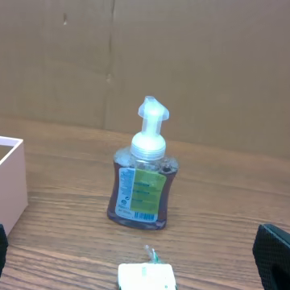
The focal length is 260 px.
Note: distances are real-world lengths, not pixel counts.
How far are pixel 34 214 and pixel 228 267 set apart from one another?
0.258m

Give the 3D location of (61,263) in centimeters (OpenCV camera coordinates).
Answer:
(-9.4, 13.3, 28.7)

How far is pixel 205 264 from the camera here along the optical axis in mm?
321

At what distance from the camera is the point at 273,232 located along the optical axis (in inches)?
3.40

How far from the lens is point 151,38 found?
1.767 feet

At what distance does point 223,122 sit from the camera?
24.13 inches

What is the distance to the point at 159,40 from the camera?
0.541 meters

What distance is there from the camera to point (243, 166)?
1.861 ft

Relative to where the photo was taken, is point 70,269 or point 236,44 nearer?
point 70,269

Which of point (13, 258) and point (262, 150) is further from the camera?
point (262, 150)

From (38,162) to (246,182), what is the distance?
15.30 inches

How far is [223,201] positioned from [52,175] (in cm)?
29.0

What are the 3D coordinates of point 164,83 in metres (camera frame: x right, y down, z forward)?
(0.042, -0.134, 0.580)

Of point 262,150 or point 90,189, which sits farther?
point 262,150

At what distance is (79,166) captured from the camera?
1.550 ft

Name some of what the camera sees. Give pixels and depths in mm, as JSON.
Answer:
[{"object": "purple pump soap bottle", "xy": [144, 189], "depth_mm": 327}]

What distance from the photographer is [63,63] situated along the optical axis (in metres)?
0.566

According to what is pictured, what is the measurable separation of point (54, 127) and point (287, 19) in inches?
21.05
